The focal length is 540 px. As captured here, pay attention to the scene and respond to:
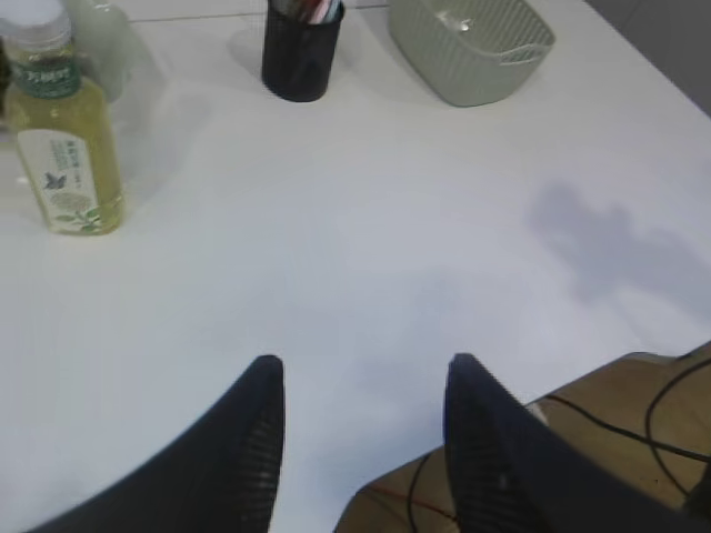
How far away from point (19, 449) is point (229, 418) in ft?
1.216

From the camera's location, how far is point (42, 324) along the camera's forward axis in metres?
0.426

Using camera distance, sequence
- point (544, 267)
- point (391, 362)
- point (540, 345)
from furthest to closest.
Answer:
point (544, 267)
point (540, 345)
point (391, 362)

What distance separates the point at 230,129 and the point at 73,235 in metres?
0.196

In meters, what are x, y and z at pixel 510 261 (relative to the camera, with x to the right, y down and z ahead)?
(0.161, 0.014, 0.572)

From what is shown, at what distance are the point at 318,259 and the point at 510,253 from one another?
0.208 meters

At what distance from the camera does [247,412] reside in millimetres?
91

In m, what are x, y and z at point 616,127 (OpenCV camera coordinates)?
(0.354, -0.165, 0.752)

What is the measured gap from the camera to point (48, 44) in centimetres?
33.9

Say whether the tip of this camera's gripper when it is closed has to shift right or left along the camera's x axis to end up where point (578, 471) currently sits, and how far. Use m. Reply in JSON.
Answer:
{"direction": "right", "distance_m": 0.028}

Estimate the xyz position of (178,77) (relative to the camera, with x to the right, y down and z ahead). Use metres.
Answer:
(-0.198, -0.191, 0.614)

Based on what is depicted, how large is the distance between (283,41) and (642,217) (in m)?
0.463

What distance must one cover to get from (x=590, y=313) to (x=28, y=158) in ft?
1.695

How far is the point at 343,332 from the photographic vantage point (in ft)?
1.579

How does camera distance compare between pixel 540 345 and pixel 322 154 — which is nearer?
pixel 540 345

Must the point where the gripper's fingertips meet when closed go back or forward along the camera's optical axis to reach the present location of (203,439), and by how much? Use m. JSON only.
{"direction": "back", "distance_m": 0.037}

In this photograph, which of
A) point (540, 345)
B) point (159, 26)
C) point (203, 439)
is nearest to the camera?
point (203, 439)

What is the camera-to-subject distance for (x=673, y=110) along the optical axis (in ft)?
2.654

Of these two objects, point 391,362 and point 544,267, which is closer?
point 391,362

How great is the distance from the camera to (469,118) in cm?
69.2

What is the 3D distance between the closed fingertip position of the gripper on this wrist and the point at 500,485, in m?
0.043

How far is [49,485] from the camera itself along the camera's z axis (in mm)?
368

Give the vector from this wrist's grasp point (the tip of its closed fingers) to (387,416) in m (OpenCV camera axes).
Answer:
(0.023, 0.106, 0.327)

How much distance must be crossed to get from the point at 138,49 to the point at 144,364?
325mm

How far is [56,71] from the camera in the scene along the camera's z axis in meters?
0.353

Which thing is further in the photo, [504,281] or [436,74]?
[436,74]

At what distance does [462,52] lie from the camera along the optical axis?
2.089 ft
